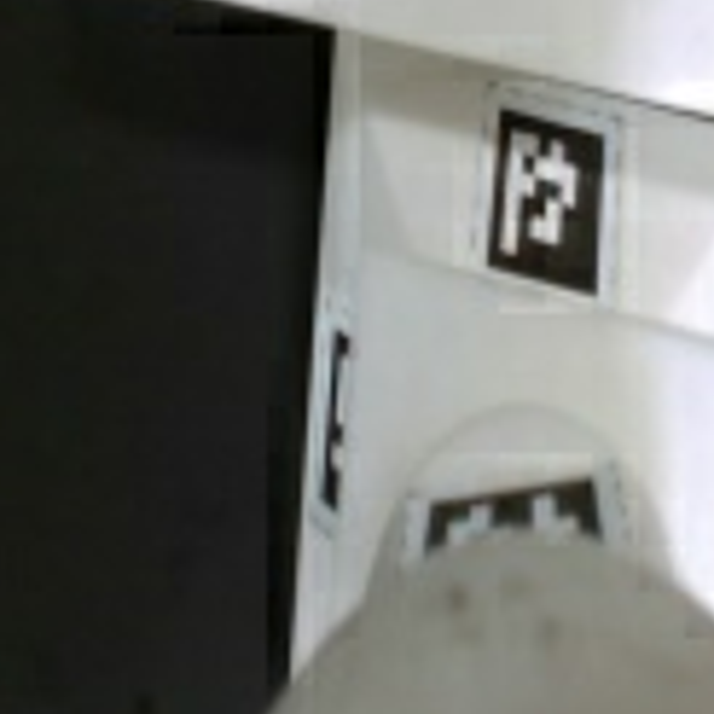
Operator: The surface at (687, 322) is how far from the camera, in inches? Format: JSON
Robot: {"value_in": 6.2}
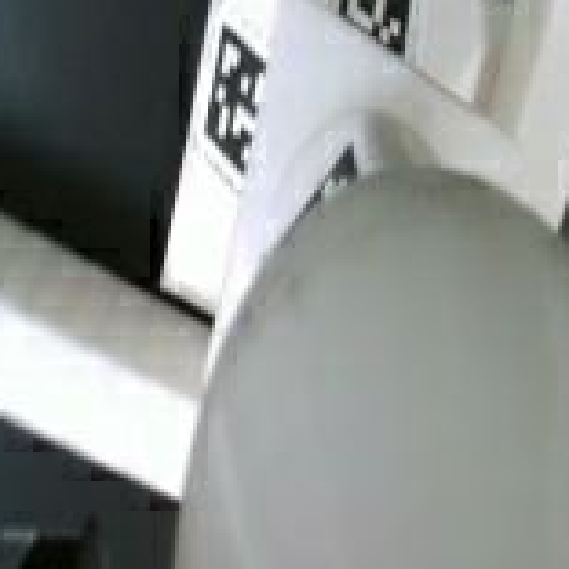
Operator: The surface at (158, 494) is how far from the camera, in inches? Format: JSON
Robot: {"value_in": 8.5}
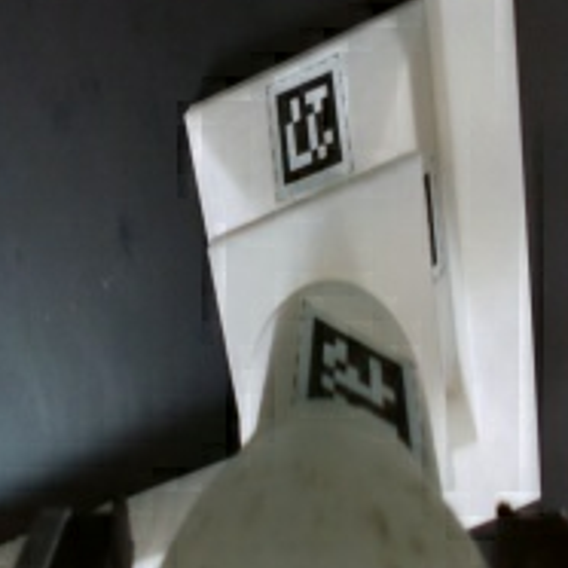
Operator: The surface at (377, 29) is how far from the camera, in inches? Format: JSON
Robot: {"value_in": 6.5}
